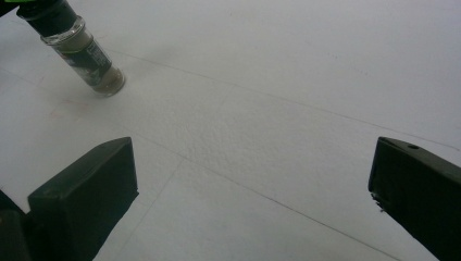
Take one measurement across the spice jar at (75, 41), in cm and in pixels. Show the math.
Actual span ~ 3.4 cm
Opposite edges: (61, 55), (87, 30)
Apparent span = sqrt((87 - 61)**2 + (55 - 30)**2) = 36 px
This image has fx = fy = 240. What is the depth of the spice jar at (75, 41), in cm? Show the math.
Distance = focal length * actual span / apparent span = 240 * 3.4 / 36 = 22.7 cm
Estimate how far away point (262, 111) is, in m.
0.22
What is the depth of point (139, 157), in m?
0.22
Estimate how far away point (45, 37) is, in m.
0.21
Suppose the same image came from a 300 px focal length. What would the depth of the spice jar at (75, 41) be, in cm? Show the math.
Distance = focal length * actual span / apparent span = 300 * 3.4 / 36 = 28.3 cm
